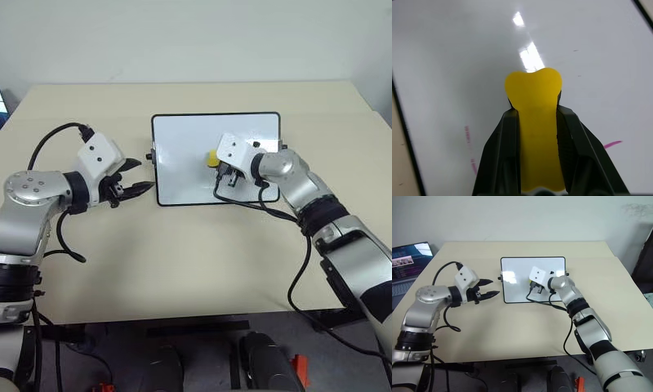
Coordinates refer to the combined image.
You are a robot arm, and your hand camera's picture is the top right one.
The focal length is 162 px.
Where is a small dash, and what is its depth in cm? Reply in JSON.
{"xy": [612, 144], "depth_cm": 11.1}
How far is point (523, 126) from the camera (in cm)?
8.6
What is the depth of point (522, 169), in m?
0.083
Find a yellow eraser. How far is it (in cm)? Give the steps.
Position in the image: (532, 87)
Edges: (532, 72), (536, 188)
Size in the image = √((536 - 532)² + (188 - 72)²) = 116 px
Real size ≈ 6.3 cm
Depth = focal length · real size / size in the image = 162 · 6.3 / 116 = 8.8 cm
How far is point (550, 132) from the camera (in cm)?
8.5
